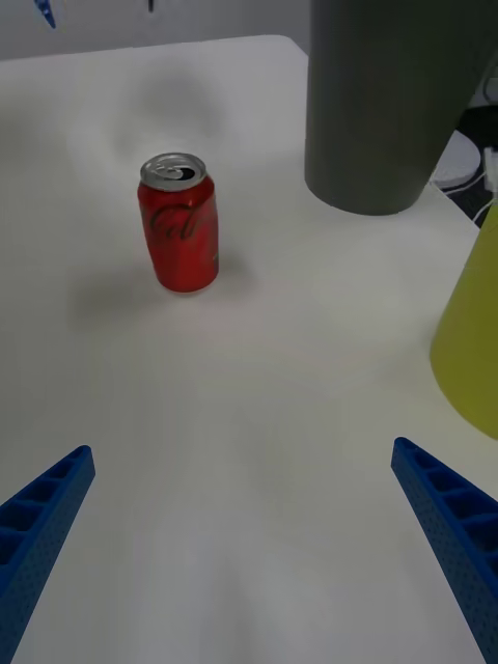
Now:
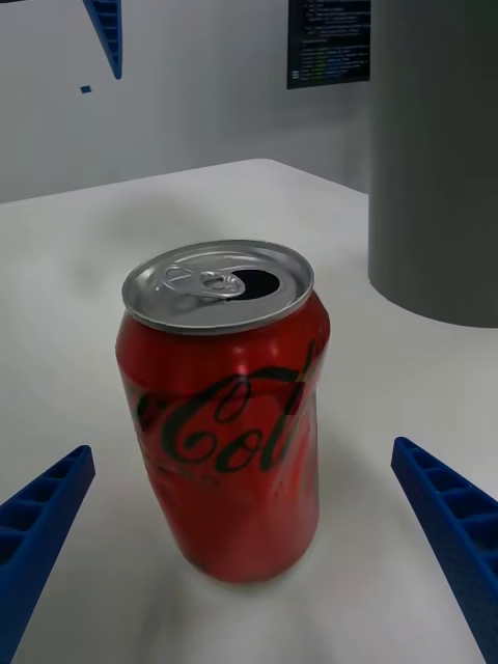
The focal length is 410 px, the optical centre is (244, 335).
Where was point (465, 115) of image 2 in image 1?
[343, 79]
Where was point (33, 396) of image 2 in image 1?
[93, 214]
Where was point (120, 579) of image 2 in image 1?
[134, 289]
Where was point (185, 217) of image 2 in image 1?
[199, 94]
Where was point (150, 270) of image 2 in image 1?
[150, 164]
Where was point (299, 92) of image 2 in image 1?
out of view
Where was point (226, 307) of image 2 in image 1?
[174, 182]
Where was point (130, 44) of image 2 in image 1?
out of view
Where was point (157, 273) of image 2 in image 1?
[152, 165]
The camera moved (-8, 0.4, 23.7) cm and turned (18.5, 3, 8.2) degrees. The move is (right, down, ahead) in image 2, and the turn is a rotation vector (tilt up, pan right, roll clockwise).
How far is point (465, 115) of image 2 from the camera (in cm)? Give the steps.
Same point in image 1: (343, 79)
Lens distortion: small
Without the rotation = (343, 79) rotated by (-18.5, -3, -8.2) degrees = (286, 230)
Disparity in x = 286 - 465 = -179 px
Pixels from centre = 286 - 244 = 42 px
Depth = (focal length * move right - pixels from centre * move ahead) / disparity = (410 * (-8) - 42 * 23.7) / (-179) = (-3280 - 995.4) / (-179) = -4275.4 / (-179) = 23.9 cm
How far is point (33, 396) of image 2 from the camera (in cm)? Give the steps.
Same point in image 1: (93, 214)
Lens distortion: small
Without the rotation = (93, 214) rotated by (-18.5, -3, -8.2) degrees = (67, 372)
Disparity in x = 67 - 33 = 34 px
Pixels from centre = 67 - 244 = -177 px
Depth = (focal length * move right - pixels from centre * move ahead) / disparity = (410 * (-8) - (-177) * 23.7) / 34 = (-3280 - (-4194.9)) / 34 = 914.9 / 34 = 26.9 cm
